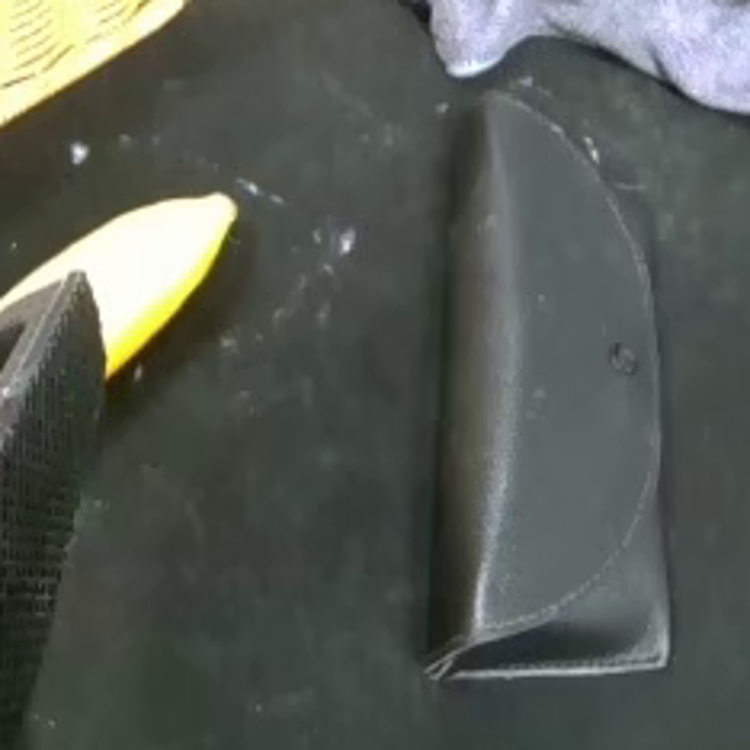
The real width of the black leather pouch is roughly 63 millimeters.
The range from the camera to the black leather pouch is 267 millimeters.
